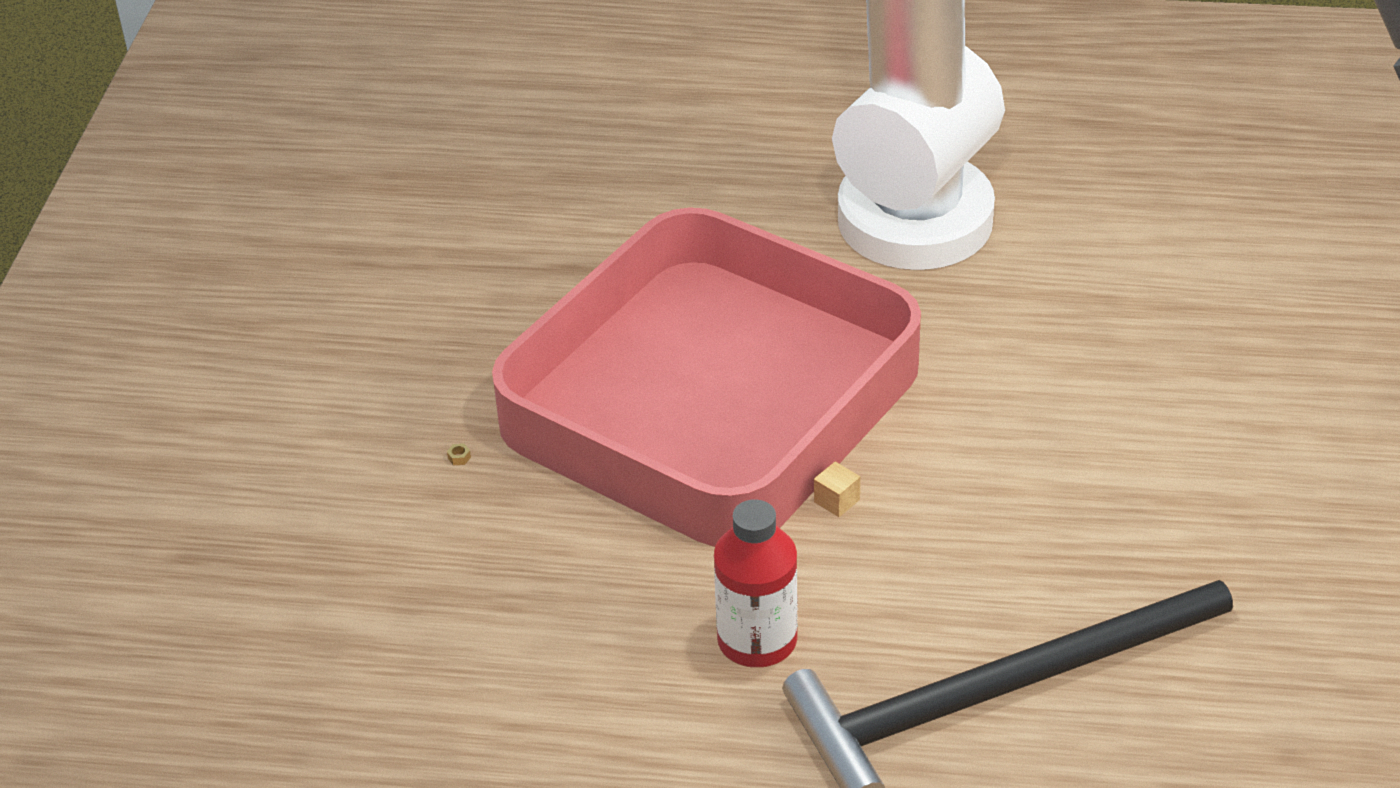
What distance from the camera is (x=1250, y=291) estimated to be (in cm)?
195.8

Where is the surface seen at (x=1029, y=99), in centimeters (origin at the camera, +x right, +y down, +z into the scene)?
(30.9, -27.6, 217.2)

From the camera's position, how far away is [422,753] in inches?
63.89

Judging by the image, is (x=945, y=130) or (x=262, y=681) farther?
(x=945, y=130)

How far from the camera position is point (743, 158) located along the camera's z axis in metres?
2.119

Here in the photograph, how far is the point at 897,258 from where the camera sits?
198.3 cm

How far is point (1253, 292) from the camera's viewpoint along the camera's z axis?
6.421 ft

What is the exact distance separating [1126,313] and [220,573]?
2.532ft

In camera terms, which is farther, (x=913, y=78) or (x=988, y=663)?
(x=913, y=78)

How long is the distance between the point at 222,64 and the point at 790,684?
975mm

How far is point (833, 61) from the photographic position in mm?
2228

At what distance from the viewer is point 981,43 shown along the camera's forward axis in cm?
224.2

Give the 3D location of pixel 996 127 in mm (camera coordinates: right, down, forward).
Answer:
(254, -228, 1984)

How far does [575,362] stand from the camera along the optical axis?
1916 mm

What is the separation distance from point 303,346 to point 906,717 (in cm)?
64.2

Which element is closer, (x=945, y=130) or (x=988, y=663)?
(x=988, y=663)

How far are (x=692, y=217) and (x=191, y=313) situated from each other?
43.6 cm
